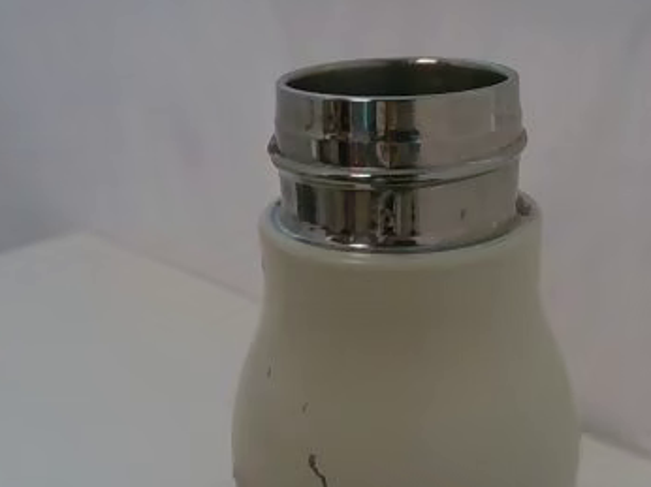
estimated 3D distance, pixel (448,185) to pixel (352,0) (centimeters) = 42
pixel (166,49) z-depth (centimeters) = 60
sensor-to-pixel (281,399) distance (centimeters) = 12
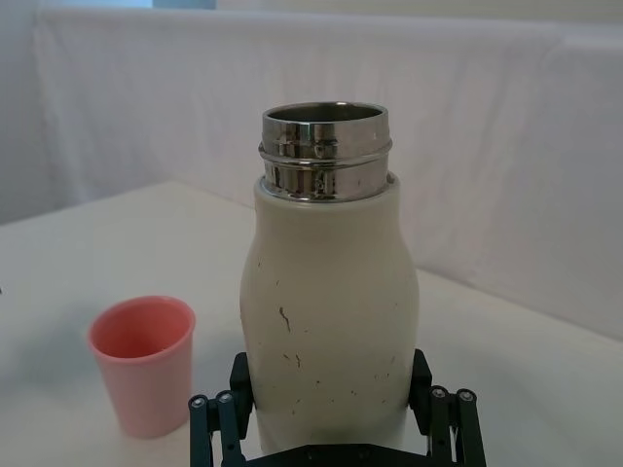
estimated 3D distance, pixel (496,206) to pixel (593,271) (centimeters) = 12
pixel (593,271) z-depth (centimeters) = 40
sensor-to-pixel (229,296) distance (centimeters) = 44
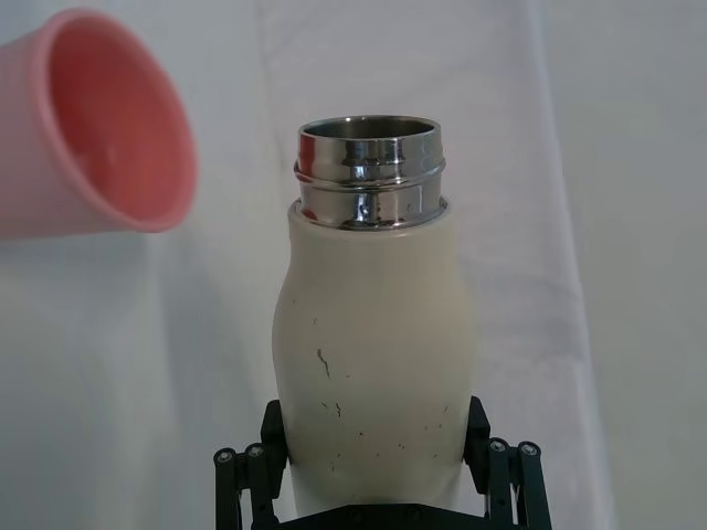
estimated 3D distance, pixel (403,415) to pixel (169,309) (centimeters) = 19
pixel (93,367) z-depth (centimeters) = 20
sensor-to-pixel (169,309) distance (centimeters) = 27
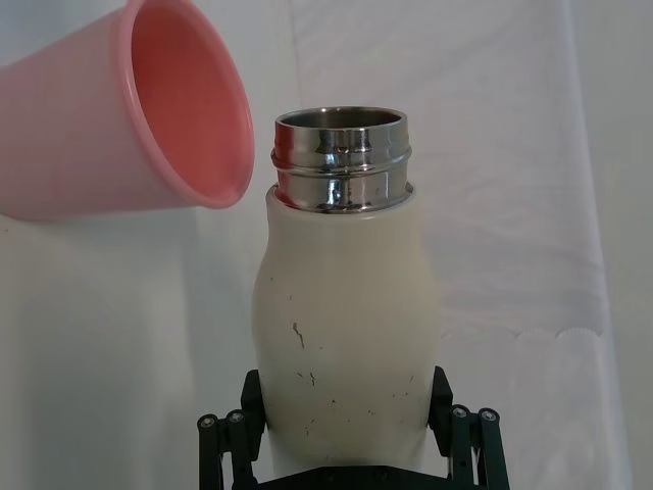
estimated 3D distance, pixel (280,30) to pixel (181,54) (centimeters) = 34
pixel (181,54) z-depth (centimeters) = 14
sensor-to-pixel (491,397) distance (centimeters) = 42
